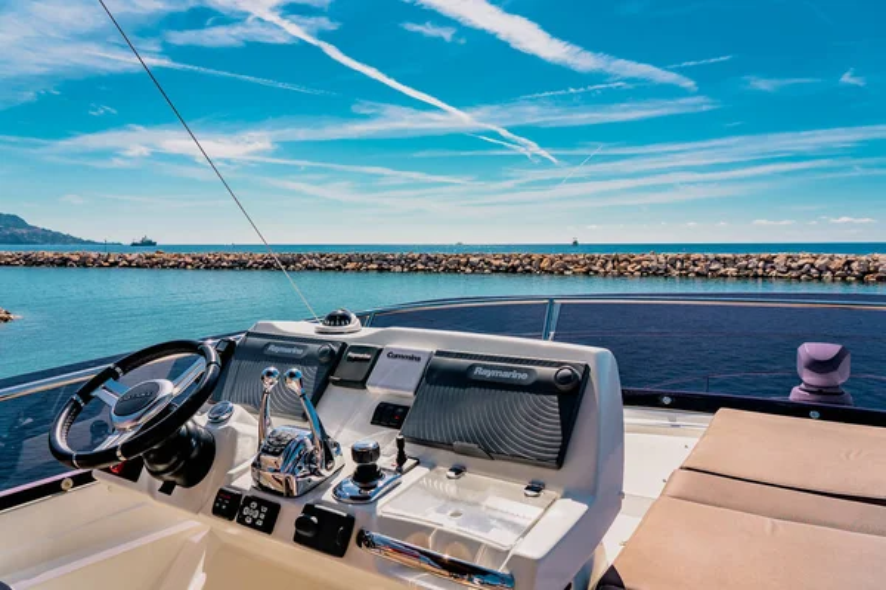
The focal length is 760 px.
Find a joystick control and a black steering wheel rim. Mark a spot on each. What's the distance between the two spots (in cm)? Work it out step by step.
Joystick control: at (366, 475), depth ≈ 142.3 cm
Black steering wheel rim: at (152, 424), depth ≈ 139.9 cm
Gap across the image ≈ 40.6 cm
Depth gap = 142.3 - 139.9 = 2.4 cm
Straight-line distance = √(gap across the image² + depth gap²) = √(40.6² + 2.4²) = 40.7 cm
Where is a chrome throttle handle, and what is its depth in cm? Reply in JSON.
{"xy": [313, 425], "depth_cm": 146.9}
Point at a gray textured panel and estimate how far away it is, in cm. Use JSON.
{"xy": [495, 409], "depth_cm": 161.6}
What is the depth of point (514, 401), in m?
1.607
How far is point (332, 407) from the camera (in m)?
1.903
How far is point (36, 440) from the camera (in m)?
1.760
